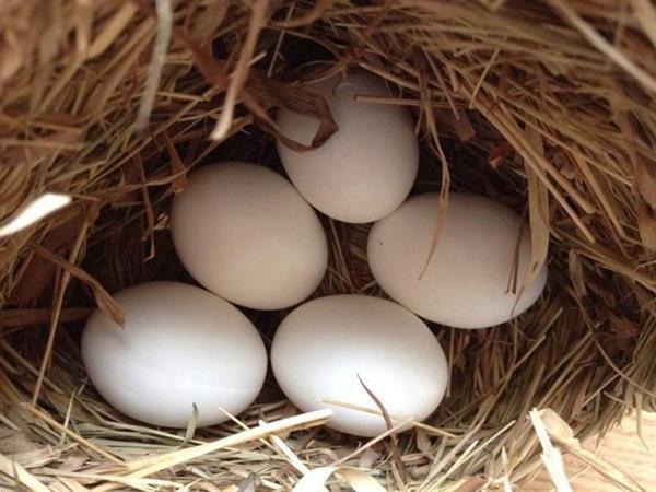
Operator: the egg near [175, 356] broader than 5.8 centimetres
Yes or no?
Robot: no
Operator: depth from camera for the dry grass blade near [391, 438]
Round it.
Robot: approximately 49 centimetres
Operator: The egg near [175, 356] is how far from the camera? Round it.
Robot: approximately 48 centimetres
Operator: Distance of the egg near [175, 356] relative to the dry grass blade near [391, 438]? Round it.
Robot: approximately 7 centimetres
